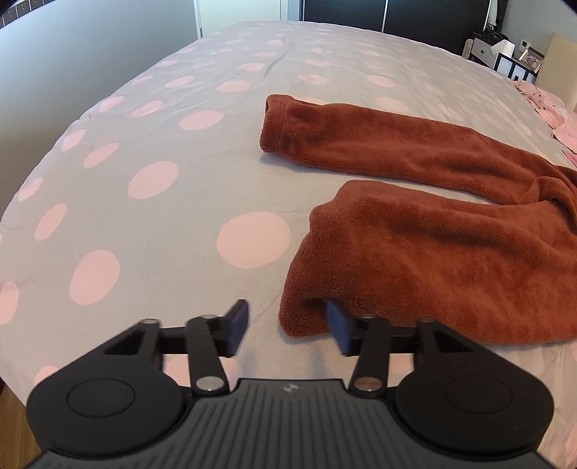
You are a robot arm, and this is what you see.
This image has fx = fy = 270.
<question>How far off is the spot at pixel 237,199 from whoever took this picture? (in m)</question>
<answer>0.30</answer>
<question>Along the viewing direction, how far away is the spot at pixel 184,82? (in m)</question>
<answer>0.53</answer>
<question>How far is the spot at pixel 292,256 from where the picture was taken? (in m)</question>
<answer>0.26</answer>
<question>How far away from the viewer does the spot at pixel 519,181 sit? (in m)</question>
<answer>0.33</answer>
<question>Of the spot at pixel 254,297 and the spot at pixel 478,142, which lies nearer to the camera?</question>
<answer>spot at pixel 254,297</answer>
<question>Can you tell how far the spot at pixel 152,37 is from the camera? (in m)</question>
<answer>1.32</answer>
